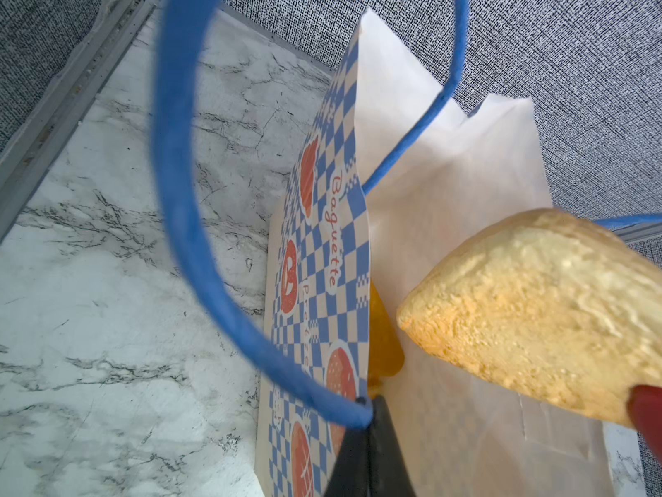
Could you estimate how far the spot at pixel (660,75) is from the camera?
A: 58.3 cm
B: 37.3 cm
B
Could you estimate how far the spot at pixel (197,464) is from the camera?
A: 28.8 cm
B: 56.4 cm
A
Could you estimate how far the spot at pixel (297,87) is from the camera?
A: 22.1 cm
B: 5.3 cm
C: 10.8 cm
D: 45.2 cm
D
Could you estimate how far the spot at pixel (350,53) is from the camera?
A: 7.8 cm
B: 5.0 cm
C: 12.3 cm
C
Could you estimate how far the spot at pixel (581,292) is from the camera?
A: 3.8 cm
B: 16.3 cm
C: 33.7 cm
D: 7.9 cm
D
Could you estimate how far the spot at pixel (46,332) is from the camera?
A: 27.8 cm
B: 60.6 cm
A
